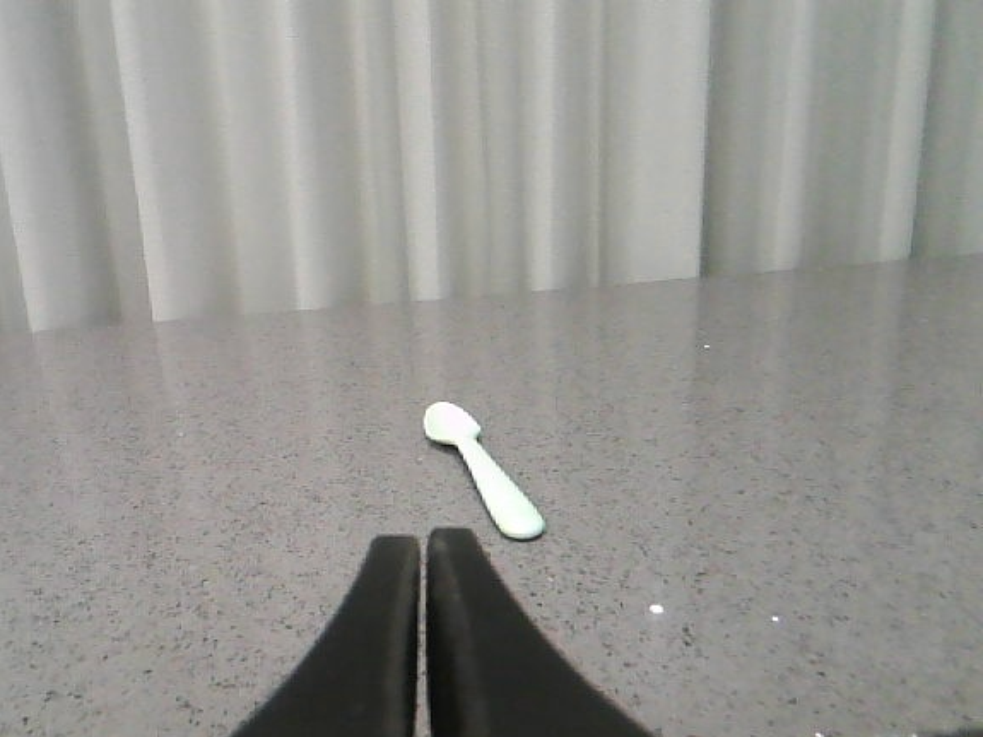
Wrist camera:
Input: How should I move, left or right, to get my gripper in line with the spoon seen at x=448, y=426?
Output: right
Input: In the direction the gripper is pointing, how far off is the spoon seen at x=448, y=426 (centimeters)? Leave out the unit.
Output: 35.1
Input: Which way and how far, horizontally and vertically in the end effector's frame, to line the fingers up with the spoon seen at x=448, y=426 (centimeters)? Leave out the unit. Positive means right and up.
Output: (2.4, -14.1)
